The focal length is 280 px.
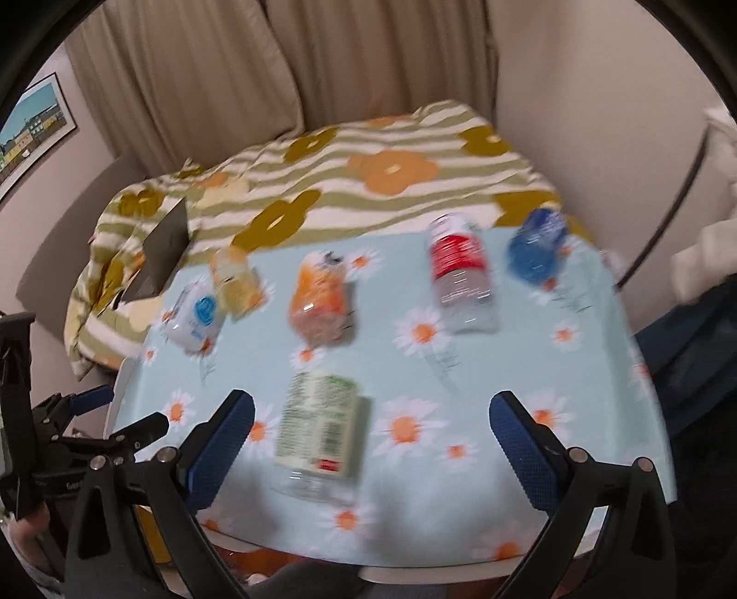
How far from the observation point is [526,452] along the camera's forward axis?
78 millimetres

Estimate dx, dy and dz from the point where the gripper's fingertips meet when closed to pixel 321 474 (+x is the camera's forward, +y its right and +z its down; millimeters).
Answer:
(55, -37, 84)

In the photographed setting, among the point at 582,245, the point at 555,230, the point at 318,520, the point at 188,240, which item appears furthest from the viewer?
the point at 188,240

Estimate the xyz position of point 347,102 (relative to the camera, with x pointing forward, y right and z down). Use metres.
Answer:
(1.152, -0.114, -1.085)

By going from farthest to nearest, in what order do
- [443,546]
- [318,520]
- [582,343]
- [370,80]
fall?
[370,80], [582,343], [318,520], [443,546]

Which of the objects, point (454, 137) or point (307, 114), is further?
point (307, 114)

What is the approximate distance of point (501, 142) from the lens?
80.1 centimetres

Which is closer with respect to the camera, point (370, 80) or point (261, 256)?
point (261, 256)

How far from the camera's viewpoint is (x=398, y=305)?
1.052ft

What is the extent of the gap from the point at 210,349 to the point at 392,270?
262mm

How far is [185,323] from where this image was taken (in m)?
0.300

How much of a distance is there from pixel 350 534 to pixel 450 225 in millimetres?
329

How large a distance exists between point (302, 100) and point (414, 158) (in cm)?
75.9

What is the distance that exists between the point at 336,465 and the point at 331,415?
0.131ft

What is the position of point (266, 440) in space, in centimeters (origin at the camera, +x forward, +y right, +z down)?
(25.7, -10.6, 13.0)

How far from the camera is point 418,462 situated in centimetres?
22.4

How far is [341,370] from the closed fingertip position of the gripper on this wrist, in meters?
0.163

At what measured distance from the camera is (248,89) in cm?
97.1

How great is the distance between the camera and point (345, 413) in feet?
0.704

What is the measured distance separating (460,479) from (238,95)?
165.0cm

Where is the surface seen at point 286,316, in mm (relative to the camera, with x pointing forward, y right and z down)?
(341, -102, 4)

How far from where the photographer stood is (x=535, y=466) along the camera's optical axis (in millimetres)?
70

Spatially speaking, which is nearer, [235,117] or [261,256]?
[261,256]

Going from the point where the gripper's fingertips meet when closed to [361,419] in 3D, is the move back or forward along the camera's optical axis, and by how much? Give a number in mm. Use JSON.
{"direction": "forward", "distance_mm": 127}

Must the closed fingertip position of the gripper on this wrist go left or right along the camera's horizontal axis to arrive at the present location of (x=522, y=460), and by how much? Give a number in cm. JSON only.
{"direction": "right", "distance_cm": 5.3}

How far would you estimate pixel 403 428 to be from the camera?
0.245 m

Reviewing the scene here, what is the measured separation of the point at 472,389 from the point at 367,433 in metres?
0.108
